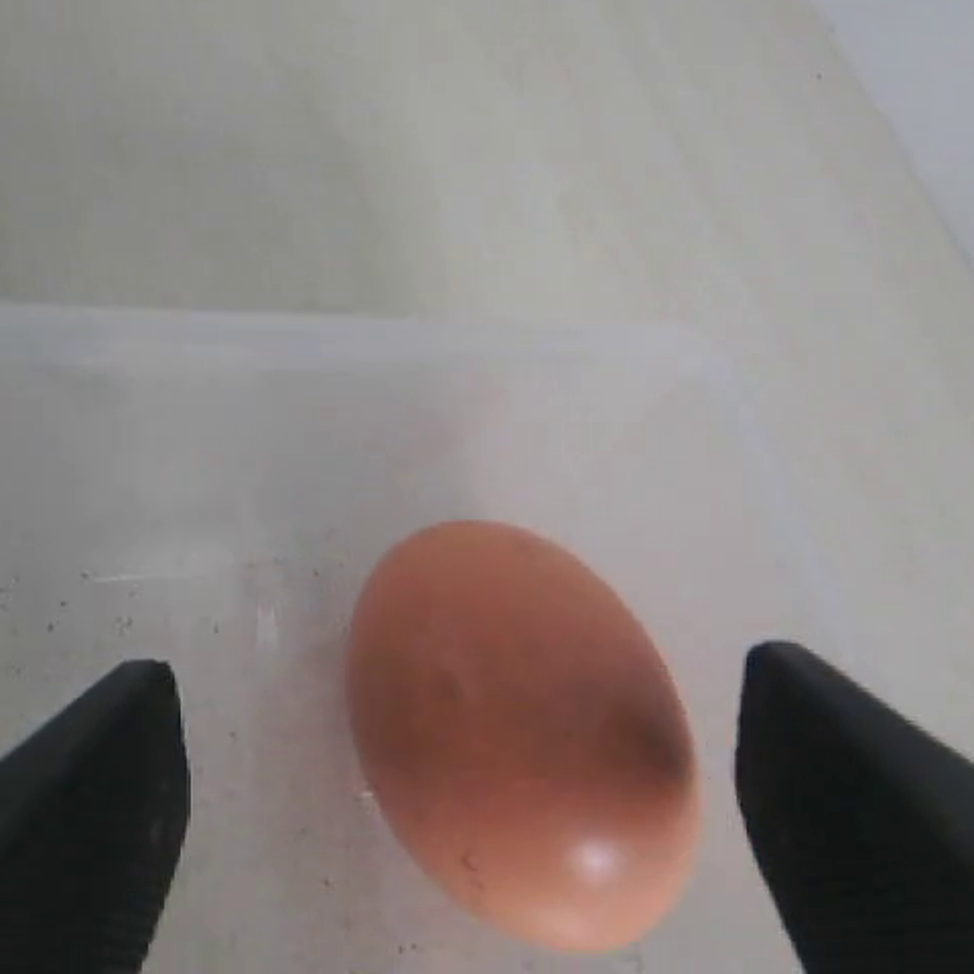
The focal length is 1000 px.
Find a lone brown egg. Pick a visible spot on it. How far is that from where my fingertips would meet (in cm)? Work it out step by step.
Where the fingertips would meet: at (460, 729), depth: about 12.0 cm
Lone brown egg: at (522, 731), depth: about 11.8 cm
Forward = object depth - fingertip depth = 11.8 - 12.0 = -0.2 cm
Right of the fingertips: about 0.7 cm
Down from the fingertips: about 0.0 cm
Distance = sqrt(forward^2 + right^2 + down^2) = sqrt((-0.2)^2 + 0.7^2 + 0.0^2) = 0.7 cm
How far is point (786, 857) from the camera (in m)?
0.107
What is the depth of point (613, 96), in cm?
27.5
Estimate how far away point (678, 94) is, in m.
0.290
